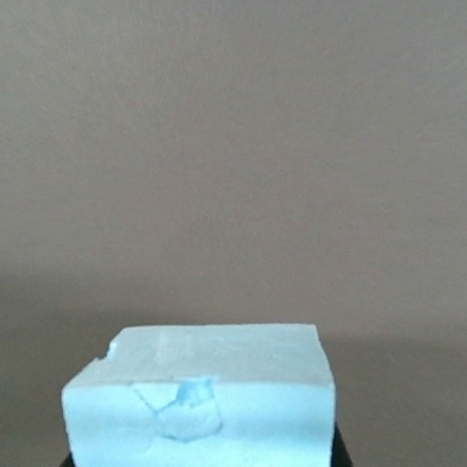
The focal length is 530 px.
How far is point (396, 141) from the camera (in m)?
0.252
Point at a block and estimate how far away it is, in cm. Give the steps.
Location: (200, 425)
Endpoints: (73, 455), (329, 455)
Size in the image = 329 - 73 = 256 px
Physical size ~ 6.1 cm
Distance = focal length * physical size / size in the image = 530 * 6.1 / 256 = 12.6 cm
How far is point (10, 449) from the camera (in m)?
0.292
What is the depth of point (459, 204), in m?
0.255
